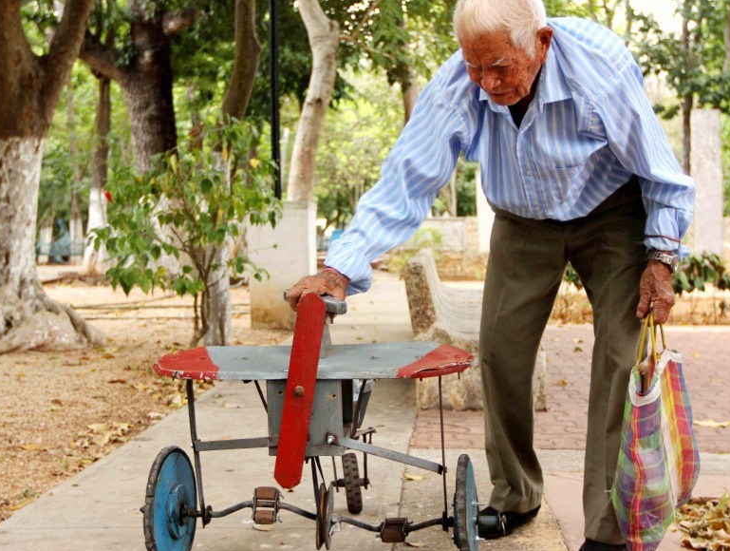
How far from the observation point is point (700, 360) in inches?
349

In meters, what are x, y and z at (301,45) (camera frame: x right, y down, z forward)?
(-1.11, -4.00, 18.30)

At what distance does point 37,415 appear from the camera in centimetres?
636

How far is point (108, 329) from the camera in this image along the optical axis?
11.7m

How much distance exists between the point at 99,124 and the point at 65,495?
19632mm

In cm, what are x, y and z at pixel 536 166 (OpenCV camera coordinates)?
(54, -34, 330)

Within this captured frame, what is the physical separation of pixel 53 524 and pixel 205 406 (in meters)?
2.66

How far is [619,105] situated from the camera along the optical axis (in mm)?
3172

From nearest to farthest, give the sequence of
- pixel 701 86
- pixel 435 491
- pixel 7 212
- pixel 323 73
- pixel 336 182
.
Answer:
pixel 435 491, pixel 7 212, pixel 323 73, pixel 701 86, pixel 336 182

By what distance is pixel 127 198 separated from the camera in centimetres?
768

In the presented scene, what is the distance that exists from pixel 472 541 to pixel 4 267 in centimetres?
723

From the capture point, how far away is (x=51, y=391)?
719 cm

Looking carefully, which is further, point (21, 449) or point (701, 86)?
point (701, 86)

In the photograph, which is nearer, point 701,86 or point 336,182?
point 701,86

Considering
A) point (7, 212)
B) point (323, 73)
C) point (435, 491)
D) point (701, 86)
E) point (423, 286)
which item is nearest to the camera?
point (435, 491)

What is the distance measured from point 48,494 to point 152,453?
2.75ft

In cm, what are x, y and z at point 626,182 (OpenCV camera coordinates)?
(84, -30, 339)

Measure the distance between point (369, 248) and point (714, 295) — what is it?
10.1m

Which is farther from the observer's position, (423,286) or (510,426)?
(423,286)

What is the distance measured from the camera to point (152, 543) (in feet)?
10.1

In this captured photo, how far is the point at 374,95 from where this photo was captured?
136 feet

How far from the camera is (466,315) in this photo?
7.36 meters

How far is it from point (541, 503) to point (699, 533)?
59cm
